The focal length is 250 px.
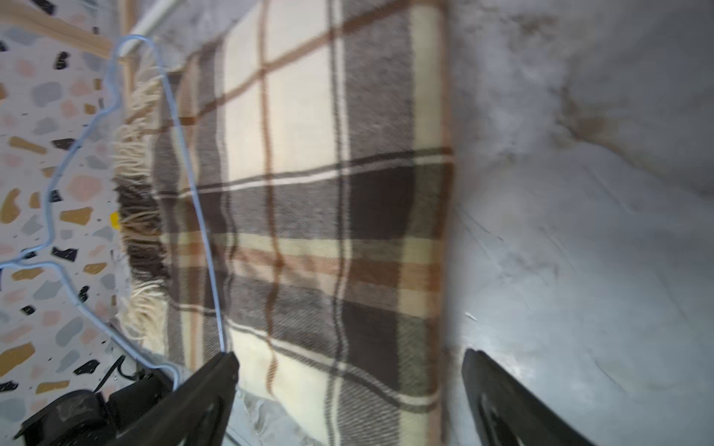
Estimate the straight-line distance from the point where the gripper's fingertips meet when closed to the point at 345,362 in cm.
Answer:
8.5

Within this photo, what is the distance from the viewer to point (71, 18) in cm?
56.1

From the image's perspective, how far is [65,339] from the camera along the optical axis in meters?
0.584

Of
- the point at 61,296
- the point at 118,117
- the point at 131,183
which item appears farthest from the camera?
the point at 61,296

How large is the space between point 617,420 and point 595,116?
14.5 cm

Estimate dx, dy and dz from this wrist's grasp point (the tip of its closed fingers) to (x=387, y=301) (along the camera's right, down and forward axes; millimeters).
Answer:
(21, -6, 56)

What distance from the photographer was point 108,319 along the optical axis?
2.111 feet

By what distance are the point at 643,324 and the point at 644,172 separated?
68mm

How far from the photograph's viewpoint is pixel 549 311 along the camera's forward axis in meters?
0.141

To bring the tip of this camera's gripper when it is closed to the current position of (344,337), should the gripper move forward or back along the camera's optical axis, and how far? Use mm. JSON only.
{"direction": "forward", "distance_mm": 76}

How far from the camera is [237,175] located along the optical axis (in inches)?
9.33

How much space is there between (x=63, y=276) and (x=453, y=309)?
839mm

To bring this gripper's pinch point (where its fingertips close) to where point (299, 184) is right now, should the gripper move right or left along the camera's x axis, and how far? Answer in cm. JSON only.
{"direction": "left", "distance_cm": 4.1}

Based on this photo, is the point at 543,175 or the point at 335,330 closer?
the point at 543,175

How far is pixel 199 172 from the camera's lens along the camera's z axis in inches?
10.96

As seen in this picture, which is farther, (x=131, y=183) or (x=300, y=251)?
(x=131, y=183)

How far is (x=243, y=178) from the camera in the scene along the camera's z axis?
232 millimetres

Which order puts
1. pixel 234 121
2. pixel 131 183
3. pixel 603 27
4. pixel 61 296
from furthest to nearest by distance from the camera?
1. pixel 61 296
2. pixel 131 183
3. pixel 234 121
4. pixel 603 27

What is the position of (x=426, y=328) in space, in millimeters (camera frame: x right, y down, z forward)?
(41, 55, 138)

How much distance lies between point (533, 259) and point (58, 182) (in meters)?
0.879

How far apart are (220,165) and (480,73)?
0.778ft

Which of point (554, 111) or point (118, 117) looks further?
point (118, 117)

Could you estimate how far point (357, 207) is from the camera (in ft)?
0.547

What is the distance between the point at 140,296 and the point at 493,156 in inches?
18.90

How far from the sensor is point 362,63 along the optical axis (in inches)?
6.11

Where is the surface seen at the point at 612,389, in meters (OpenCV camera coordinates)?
(0.134, 0.081, 0.128)

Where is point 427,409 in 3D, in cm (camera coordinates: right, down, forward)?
(4.4, 10.1, 14.4)
